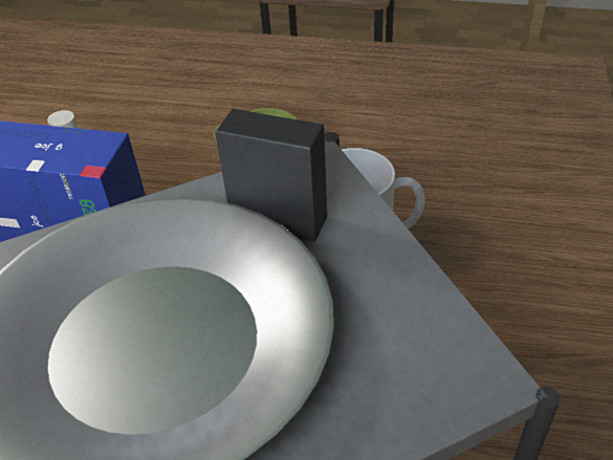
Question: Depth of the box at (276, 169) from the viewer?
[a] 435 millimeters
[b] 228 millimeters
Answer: [a] 435 millimeters

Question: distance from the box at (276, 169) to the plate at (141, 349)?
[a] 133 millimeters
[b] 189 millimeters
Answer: [a] 133 millimeters

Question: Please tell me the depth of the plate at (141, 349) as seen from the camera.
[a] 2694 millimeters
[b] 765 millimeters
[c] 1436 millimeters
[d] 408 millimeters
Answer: [d] 408 millimeters

